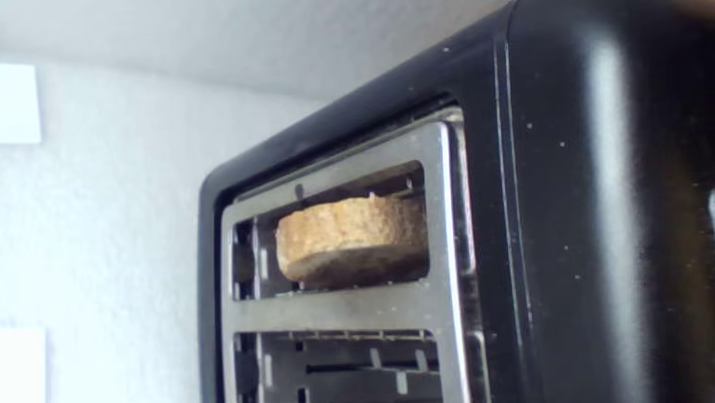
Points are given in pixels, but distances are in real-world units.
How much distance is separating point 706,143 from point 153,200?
1.257ft

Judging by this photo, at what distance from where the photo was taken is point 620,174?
20.6 cm

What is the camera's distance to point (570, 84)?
21.8cm

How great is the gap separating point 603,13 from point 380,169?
102 mm

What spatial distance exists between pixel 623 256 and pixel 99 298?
1.152 ft

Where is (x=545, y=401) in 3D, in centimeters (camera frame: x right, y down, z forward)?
(5.5, 5.9, 21.7)

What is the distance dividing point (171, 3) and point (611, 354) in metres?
0.38

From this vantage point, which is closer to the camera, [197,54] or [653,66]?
[653,66]

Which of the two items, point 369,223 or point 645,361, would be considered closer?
point 645,361

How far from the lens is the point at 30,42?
1.570 feet

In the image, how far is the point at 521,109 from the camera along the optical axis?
231mm

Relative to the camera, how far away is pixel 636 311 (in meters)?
0.20

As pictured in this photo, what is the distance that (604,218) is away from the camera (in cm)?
20.5

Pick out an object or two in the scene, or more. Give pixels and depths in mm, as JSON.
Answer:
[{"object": "bread", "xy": [352, 238], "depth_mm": 285}, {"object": "toaster", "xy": [608, 230], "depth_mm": 204}]

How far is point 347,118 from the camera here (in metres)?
0.32

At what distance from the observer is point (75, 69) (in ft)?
1.66

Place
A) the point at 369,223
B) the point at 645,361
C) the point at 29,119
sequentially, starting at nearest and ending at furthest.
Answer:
the point at 645,361
the point at 369,223
the point at 29,119

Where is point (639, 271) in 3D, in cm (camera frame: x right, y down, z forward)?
(7.4, 1.9, 20.0)
